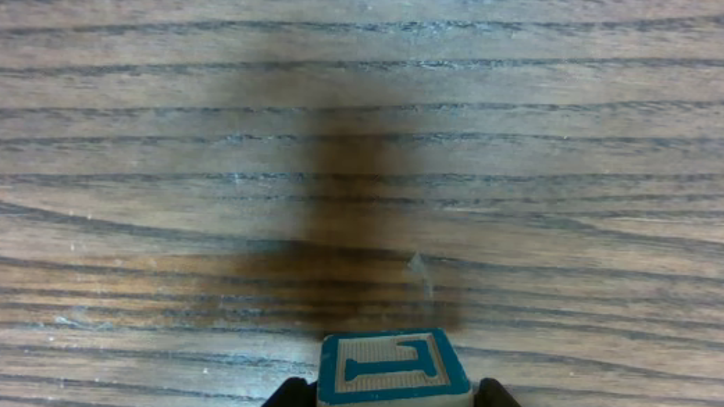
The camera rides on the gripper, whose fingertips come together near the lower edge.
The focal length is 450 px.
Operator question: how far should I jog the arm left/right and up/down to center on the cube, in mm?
right: 4 millimetres; up: 11 millimetres
